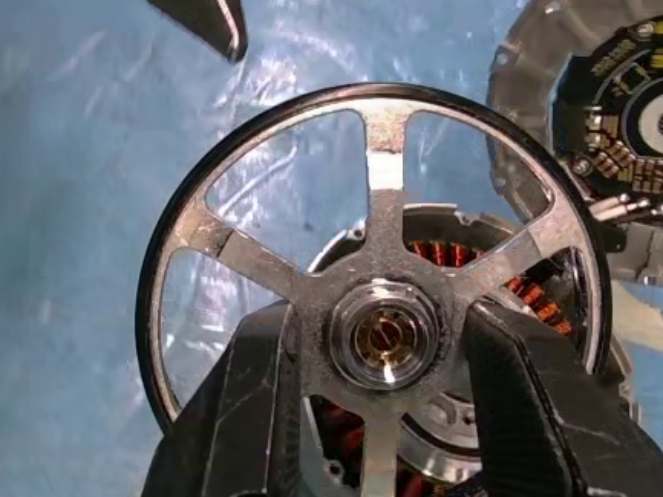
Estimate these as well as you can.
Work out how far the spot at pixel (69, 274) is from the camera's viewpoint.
17.7 cm
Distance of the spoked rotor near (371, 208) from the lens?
9.5 cm
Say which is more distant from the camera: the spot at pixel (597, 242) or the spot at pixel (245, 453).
the spot at pixel (597, 242)
